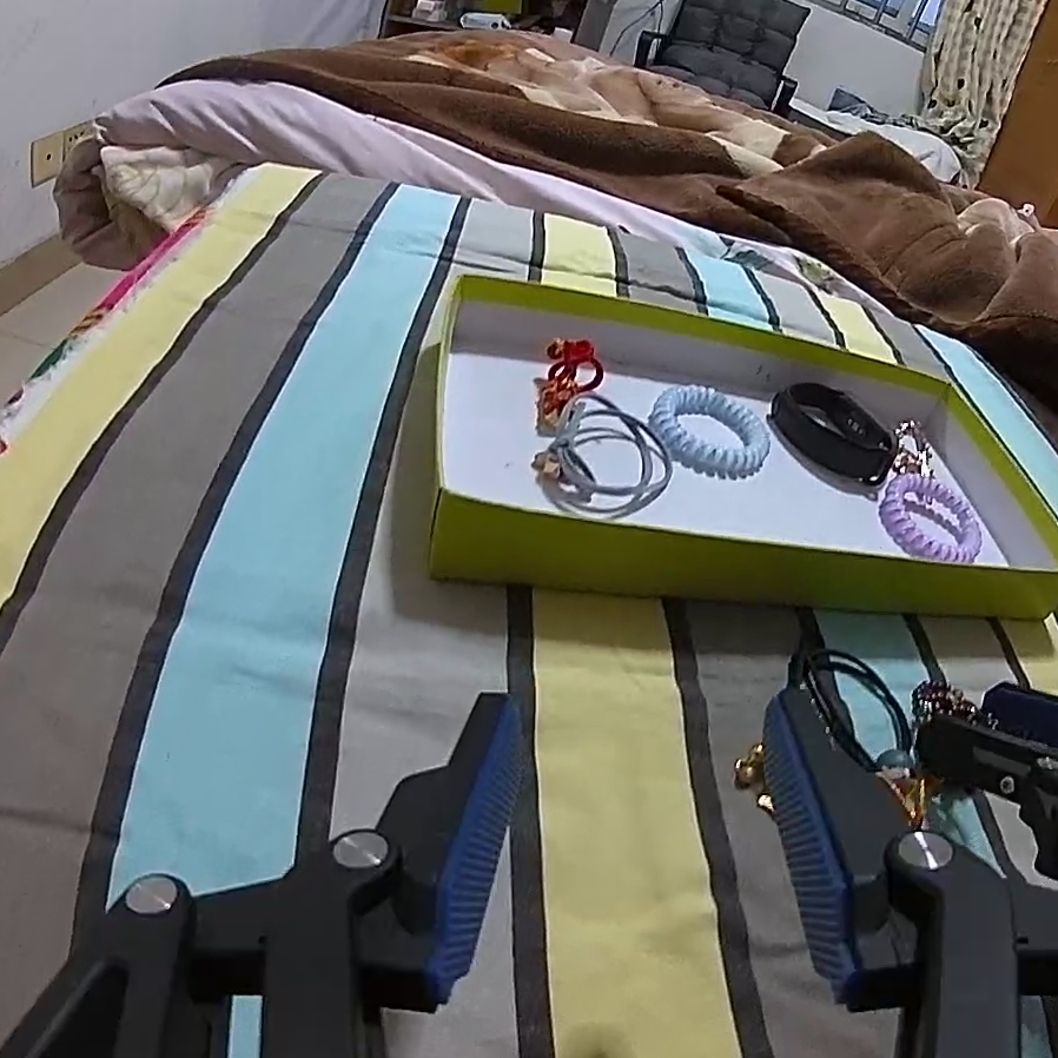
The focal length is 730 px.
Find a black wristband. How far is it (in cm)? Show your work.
Position in the image: (835, 440)
Endpoints: (776, 397), (890, 466)
Size in pixels = √((890 - 776)² + (466 - 397)²) = 133 px
Physical size ≈ 6.3 cm
Depth = focal length · physical size / size in pixels = 730 · 6.3 / 133 = 34.6 cm
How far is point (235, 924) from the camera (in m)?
0.065
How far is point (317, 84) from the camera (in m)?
0.589
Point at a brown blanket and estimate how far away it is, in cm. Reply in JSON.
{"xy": [528, 99], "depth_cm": 73.1}
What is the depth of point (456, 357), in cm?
30.4
